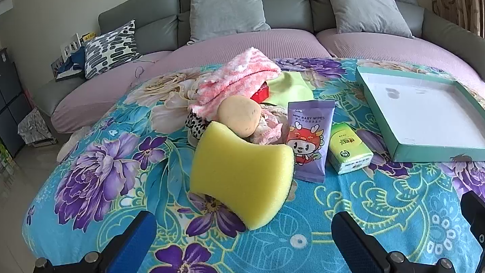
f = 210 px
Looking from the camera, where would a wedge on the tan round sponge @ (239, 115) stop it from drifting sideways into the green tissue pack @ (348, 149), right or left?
right
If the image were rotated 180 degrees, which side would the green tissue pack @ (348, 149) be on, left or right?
left
